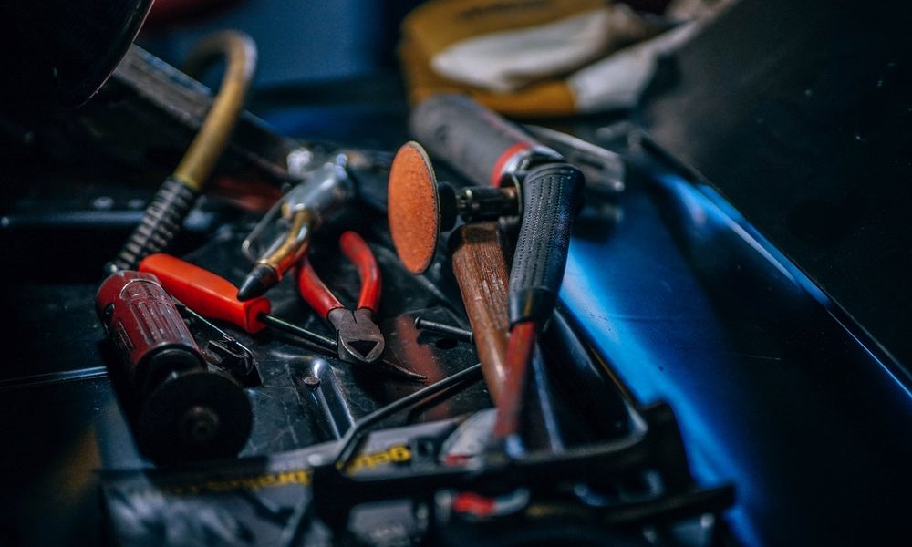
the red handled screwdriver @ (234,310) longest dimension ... 7.7 in
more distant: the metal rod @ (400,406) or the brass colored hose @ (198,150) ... the brass colored hose
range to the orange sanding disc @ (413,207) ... 26.6 in
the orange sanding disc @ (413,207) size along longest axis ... 3.2 in
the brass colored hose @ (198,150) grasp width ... 0.9 in
